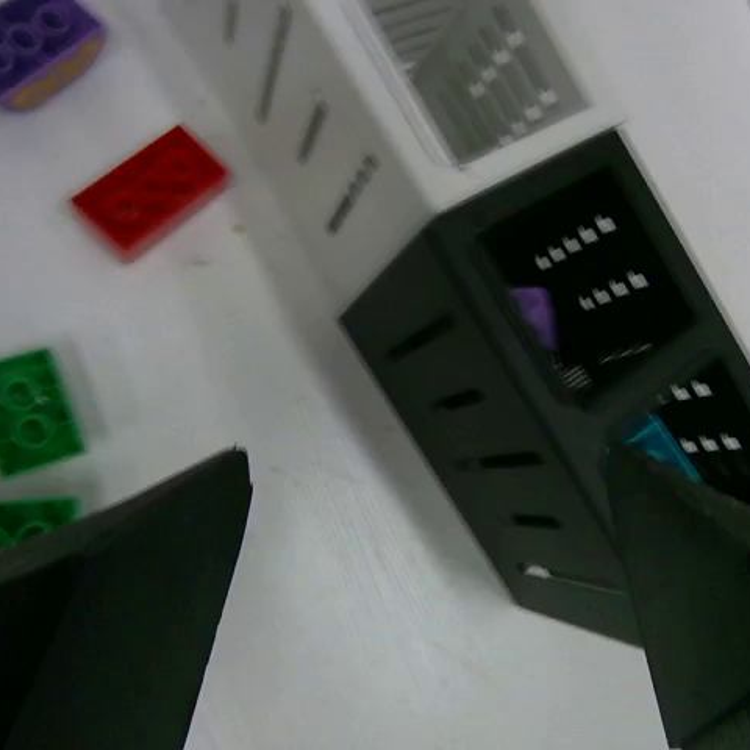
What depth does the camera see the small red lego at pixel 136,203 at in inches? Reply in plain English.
Its depth is about 10.9 inches.
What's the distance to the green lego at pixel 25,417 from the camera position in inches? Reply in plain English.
About 9.7 inches from the camera.
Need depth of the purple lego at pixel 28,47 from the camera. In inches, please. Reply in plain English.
10.7 inches.
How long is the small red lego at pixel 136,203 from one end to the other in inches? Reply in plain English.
Best guess, 2.5 inches.
